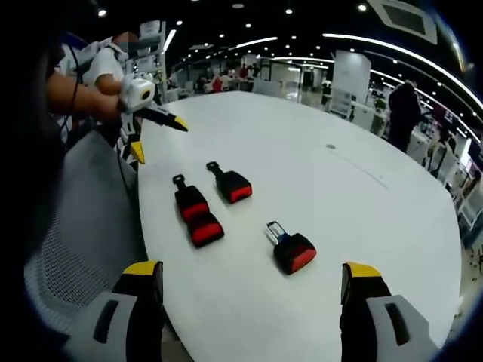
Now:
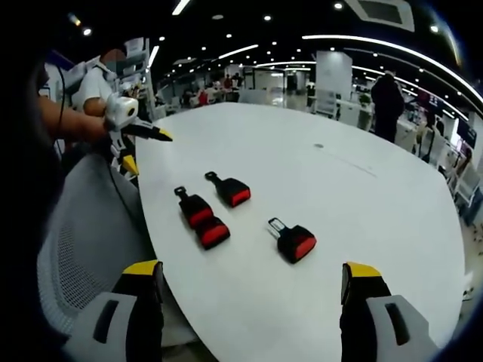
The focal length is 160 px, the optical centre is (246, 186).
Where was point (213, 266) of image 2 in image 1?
[202, 266]
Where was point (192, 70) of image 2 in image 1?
[208, 56]
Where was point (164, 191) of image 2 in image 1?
[162, 178]
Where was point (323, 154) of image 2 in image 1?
[333, 156]
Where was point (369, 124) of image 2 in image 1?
[382, 129]
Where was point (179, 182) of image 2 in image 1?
[180, 169]
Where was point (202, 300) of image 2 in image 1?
[187, 301]
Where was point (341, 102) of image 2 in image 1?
[356, 104]
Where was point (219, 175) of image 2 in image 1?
[221, 166]
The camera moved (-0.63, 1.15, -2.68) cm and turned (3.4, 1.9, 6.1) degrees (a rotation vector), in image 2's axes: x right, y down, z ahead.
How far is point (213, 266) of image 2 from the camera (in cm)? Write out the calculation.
Same point in image 1: (202, 266)
Lens distortion: too large to triangulate
Depth by eye ≈ 23.0 cm
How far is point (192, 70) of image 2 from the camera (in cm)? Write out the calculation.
Same point in image 1: (208, 56)
Lens distortion: too large to triangulate
Depth by eye ≈ 474.5 cm
